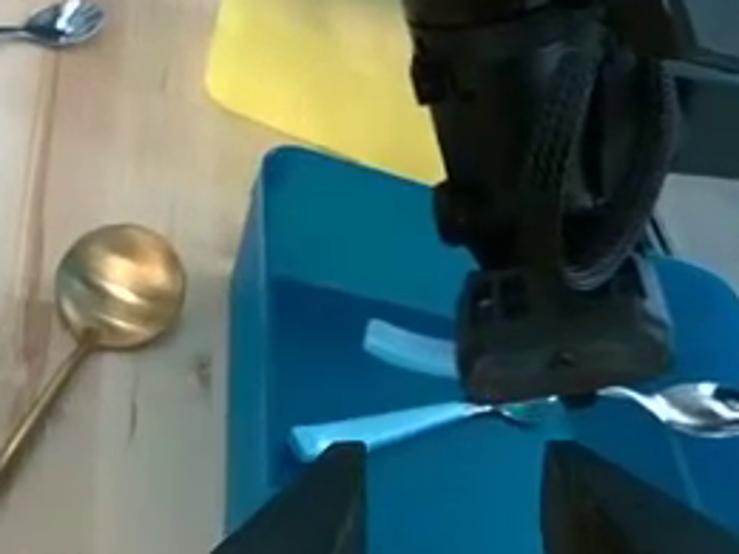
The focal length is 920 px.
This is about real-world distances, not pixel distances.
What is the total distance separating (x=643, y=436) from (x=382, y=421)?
15.5cm

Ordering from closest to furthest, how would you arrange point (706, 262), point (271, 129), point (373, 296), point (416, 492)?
point (416, 492) < point (373, 296) < point (271, 129) < point (706, 262)

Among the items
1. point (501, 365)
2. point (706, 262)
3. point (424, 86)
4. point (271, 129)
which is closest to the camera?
point (501, 365)

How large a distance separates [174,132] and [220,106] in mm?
41

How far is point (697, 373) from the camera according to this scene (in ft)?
1.54

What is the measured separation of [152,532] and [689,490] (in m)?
0.27

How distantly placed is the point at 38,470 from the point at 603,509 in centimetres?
27.5

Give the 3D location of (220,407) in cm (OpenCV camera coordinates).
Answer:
(-6.0, 5.3, 37.0)

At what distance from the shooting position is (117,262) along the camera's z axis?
363 millimetres

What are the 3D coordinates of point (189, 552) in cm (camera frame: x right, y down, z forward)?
(-6.3, 9.7, 32.1)

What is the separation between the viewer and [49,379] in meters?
0.35

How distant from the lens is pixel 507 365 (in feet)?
0.76

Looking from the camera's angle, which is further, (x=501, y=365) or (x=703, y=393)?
(x=703, y=393)

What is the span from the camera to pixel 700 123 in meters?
0.28

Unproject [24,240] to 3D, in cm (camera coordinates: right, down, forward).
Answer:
(-14.3, -1.5, 38.8)

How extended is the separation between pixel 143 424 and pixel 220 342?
0.06m

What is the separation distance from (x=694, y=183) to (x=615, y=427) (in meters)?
2.41

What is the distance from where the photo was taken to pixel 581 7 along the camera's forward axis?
0.22m

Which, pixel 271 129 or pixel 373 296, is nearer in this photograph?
pixel 373 296

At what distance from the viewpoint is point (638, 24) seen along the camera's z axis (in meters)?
0.19

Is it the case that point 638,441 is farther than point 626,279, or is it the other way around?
point 638,441

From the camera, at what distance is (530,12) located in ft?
0.82

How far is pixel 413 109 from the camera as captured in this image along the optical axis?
1.637 ft
